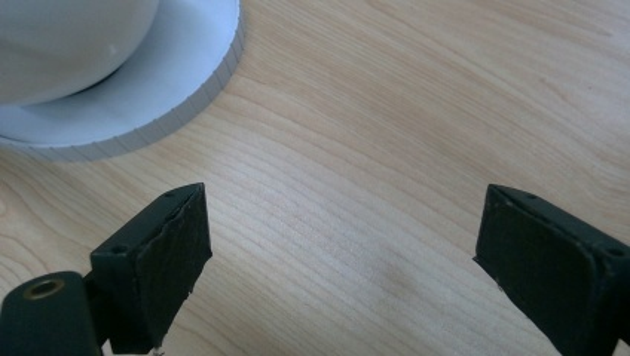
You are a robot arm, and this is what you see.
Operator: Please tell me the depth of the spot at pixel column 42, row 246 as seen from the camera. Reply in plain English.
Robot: Looking through the camera, the spot at pixel column 42, row 246 is about 15.0 cm away.
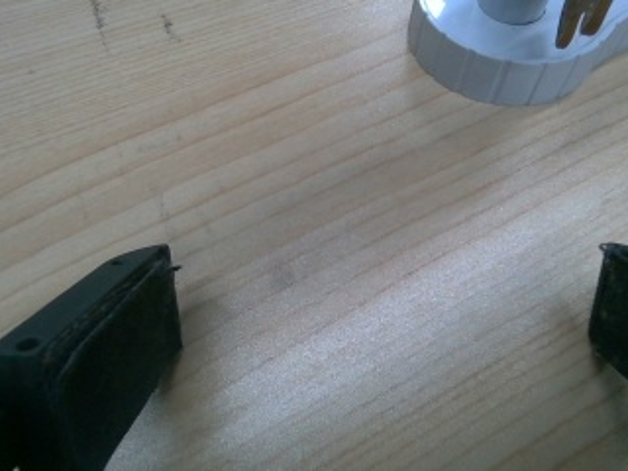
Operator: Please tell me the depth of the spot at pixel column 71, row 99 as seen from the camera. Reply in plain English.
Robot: Looking through the camera, the spot at pixel column 71, row 99 is about 13.3 cm away.
